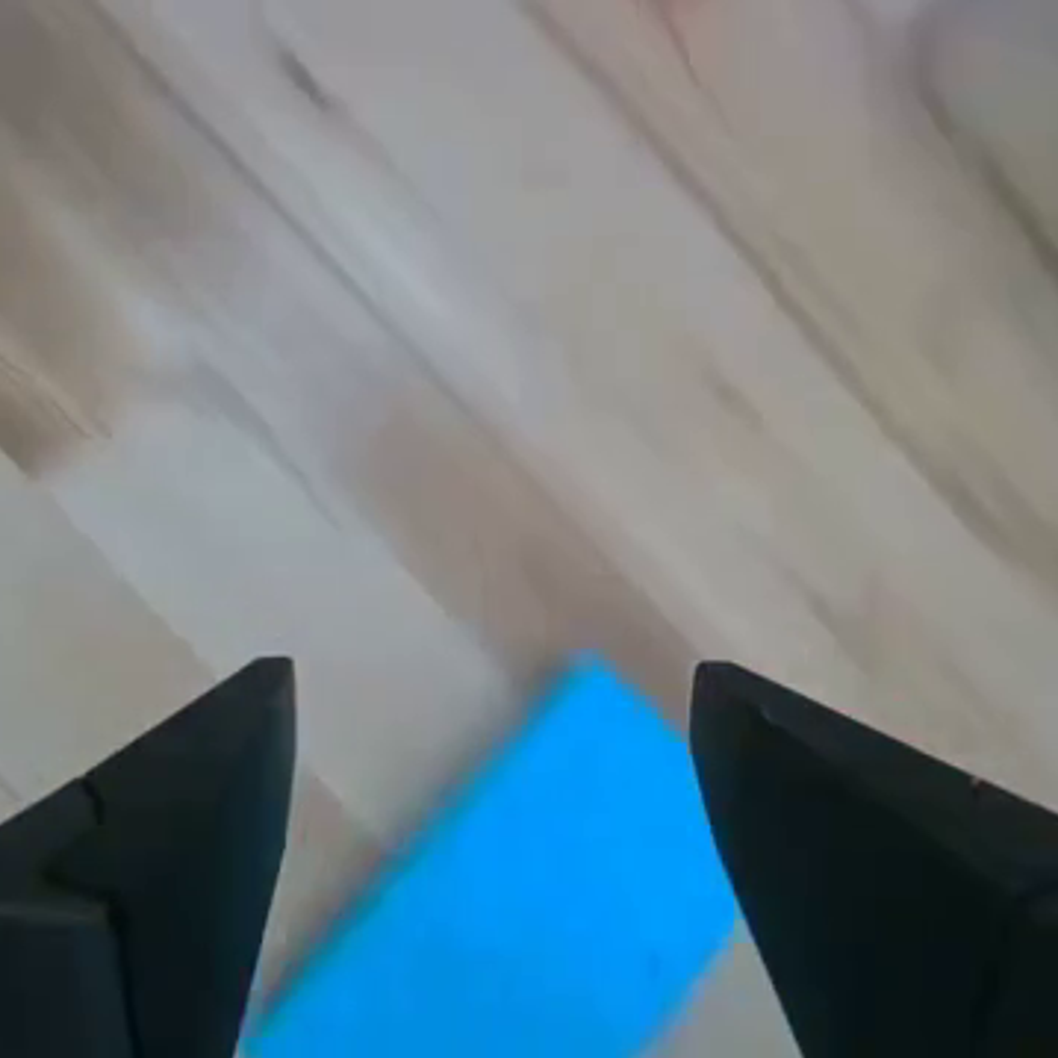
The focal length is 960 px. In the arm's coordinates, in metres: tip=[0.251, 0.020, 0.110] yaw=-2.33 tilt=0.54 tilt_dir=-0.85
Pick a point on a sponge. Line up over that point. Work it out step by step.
Sponge: pixel (537, 882)
Spot straight below the gripper: (429, 697)
Error right in the image: about 0.024 m
Error up in the image: about -0.038 m
Image right, in the arm's axes = (cos(yaw), sin(yaw)) = (cos(-2.33), sin(-2.33)) = (-0.688, -0.725)
Image up, in the arm's axes = (-sin(yaw), cos(yaw)) = (0.725, -0.688)
Move = error right * image right + error up * image up = 0.024 * (-0.688, -0.725) + (-0.038) * (0.725, -0.688) = (-0.044, 0.009) m
Target = tip + move = (0.251, 0.020) + (-0.044, 0.009) = (0.207, 0.029) m
Distance to move = sqrt((-0.044)^2 + 0.009^2) = 0.045 m
Lined up before moving (within 0.02 m)? 0.045 >= 0.02, so no
